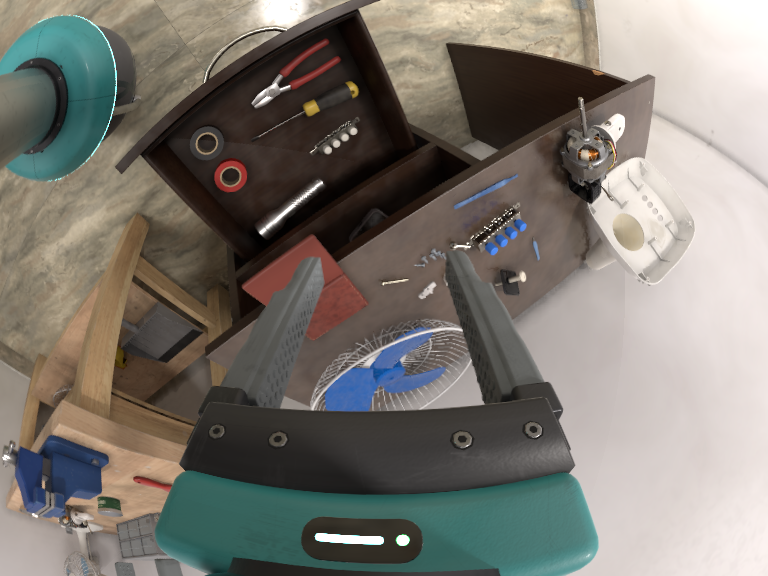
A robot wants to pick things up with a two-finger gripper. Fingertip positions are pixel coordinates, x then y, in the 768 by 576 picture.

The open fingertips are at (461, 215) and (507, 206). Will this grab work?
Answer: No

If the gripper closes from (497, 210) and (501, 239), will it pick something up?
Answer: Yes

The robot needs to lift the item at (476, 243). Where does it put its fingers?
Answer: [[476, 229], [480, 255]]

